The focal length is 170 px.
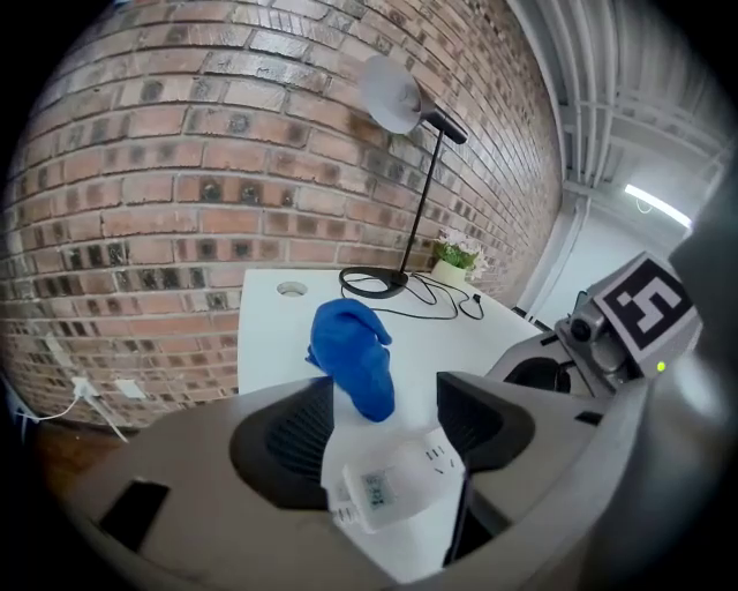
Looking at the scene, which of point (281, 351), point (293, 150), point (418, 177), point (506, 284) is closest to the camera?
point (281, 351)

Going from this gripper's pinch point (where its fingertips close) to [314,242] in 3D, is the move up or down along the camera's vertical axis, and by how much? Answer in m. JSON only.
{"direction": "up", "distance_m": 0.160}

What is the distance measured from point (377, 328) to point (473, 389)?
126 mm

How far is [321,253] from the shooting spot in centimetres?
40.9

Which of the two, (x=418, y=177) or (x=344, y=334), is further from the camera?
(x=418, y=177)

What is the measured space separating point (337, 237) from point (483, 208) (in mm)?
703

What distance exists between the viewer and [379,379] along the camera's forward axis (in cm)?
15.8

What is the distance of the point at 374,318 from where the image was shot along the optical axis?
0.18 metres

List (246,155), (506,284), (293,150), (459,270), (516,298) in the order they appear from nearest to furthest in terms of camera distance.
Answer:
1. (246,155)
2. (293,150)
3. (459,270)
4. (506,284)
5. (516,298)

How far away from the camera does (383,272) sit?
48.3cm

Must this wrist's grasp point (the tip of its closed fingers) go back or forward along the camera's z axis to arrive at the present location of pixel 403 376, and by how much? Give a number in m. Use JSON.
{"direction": "forward", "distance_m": 0.105}

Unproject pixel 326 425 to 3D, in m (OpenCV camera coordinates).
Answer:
(-0.033, 0.079, 0.082)

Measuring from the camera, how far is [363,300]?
0.36m

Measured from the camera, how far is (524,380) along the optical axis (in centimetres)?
12.3

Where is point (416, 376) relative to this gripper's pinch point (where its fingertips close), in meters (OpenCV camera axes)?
(0.037, 0.068, 0.111)

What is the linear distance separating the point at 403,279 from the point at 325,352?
354 mm

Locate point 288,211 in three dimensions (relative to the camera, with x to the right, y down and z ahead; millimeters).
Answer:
(-198, -160, 320)

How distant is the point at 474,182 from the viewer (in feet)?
1.94

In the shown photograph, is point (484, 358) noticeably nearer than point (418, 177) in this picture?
Yes

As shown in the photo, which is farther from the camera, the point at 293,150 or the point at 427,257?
the point at 427,257

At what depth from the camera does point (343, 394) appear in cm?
17.0

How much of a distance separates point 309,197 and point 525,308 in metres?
3.90

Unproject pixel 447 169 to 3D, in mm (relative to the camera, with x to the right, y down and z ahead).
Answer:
(210, -392, 489)

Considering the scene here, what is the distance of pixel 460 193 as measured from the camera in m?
0.58

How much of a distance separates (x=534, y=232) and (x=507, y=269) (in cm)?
66.6

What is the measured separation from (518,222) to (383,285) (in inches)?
50.50

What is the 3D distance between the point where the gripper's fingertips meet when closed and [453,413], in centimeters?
4.7
